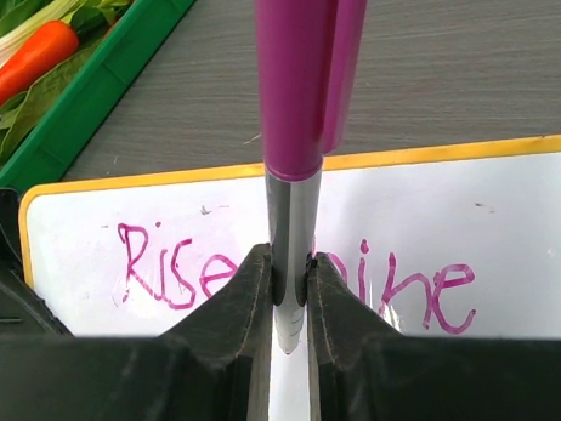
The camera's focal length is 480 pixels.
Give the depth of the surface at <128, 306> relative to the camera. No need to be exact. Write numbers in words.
twenty-five centimetres
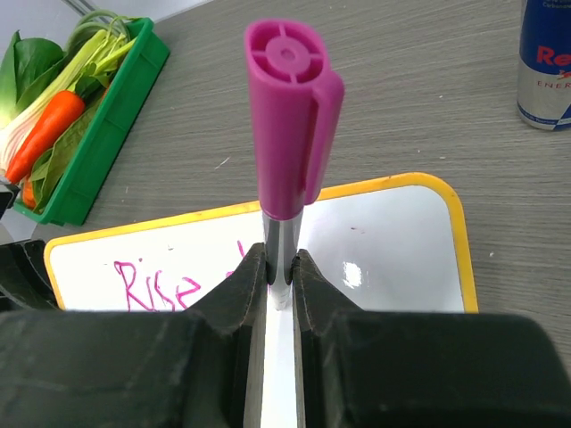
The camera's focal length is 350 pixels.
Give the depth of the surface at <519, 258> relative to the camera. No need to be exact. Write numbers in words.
twenty-five centimetres
